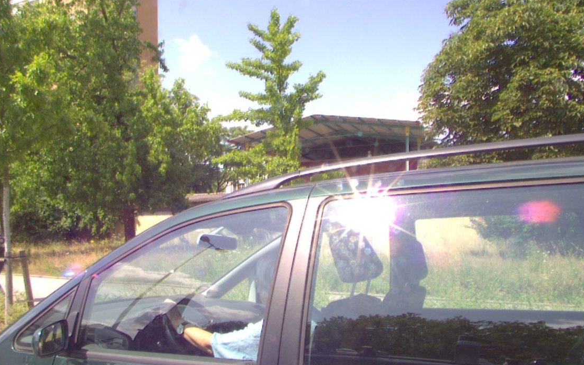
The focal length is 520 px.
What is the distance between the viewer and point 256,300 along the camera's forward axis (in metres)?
3.31

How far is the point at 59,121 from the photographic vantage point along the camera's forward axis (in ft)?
26.3

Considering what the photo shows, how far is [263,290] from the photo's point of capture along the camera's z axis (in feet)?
11.0

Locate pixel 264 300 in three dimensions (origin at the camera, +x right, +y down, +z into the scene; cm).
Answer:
(-19, 74, 336)

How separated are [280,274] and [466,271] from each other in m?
0.72

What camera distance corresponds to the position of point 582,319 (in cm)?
261

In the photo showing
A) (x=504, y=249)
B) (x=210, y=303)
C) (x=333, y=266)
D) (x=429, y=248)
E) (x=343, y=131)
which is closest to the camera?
(x=504, y=249)

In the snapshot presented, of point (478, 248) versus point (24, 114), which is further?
point (24, 114)

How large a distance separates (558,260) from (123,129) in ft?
73.6

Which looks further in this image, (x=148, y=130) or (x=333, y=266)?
(x=148, y=130)

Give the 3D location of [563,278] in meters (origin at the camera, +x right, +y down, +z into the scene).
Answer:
(0.69, 0.24, 1.41)

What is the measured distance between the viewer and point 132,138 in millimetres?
19684

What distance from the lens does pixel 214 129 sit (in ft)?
58.2

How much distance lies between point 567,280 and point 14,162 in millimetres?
7482

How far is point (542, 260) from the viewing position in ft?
4.71

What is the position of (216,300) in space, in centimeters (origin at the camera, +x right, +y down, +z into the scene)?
(-51, 76, 338)

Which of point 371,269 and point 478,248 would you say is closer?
point 478,248

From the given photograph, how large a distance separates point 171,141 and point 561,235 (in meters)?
19.1

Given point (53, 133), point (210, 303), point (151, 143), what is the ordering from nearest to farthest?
point (210, 303), point (53, 133), point (151, 143)

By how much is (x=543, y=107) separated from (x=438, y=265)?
42.7ft

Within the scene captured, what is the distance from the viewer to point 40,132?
28.2 ft

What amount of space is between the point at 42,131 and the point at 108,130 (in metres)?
1.12

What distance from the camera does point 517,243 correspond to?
4.97 ft
